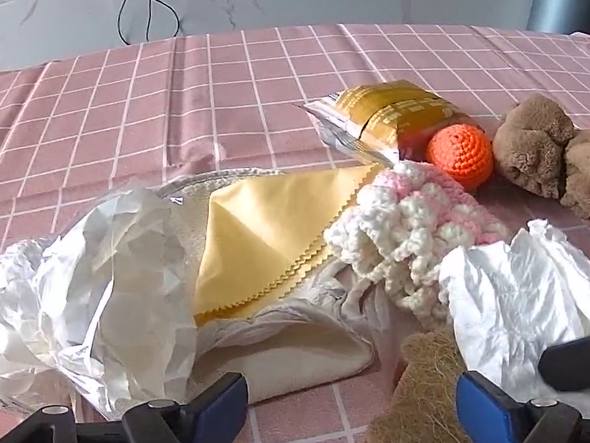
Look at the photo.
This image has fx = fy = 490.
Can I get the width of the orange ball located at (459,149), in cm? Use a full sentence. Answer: The width across the orange ball located at (459,149) works out to 4.2 centimeters.
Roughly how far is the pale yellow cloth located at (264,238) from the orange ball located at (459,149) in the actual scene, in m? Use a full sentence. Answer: The 3D distance between the pale yellow cloth located at (264,238) and the orange ball located at (459,149) comes to 0.125 meters.
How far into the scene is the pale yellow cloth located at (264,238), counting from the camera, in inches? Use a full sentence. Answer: From the viewpoint of this photo, the pale yellow cloth located at (264,238) is 10.3 inches away.
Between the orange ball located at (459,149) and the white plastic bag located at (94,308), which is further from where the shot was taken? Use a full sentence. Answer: Of the white plastic bag located at (94,308) and the orange ball located at (459,149), the one sitting further away is the orange ball.
